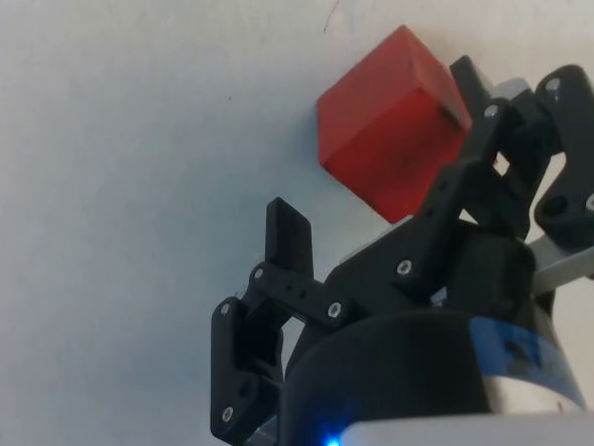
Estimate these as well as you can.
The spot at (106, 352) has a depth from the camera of 402 millimeters.
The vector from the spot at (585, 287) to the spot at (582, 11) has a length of 165 millimeters.
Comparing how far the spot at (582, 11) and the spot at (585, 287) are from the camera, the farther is the spot at (585, 287).
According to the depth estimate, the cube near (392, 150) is 235 millimeters from the camera.
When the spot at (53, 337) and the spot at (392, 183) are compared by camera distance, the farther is the spot at (53, 337).
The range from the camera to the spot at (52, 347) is 399 millimeters.
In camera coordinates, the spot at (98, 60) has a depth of 269 millimeters.
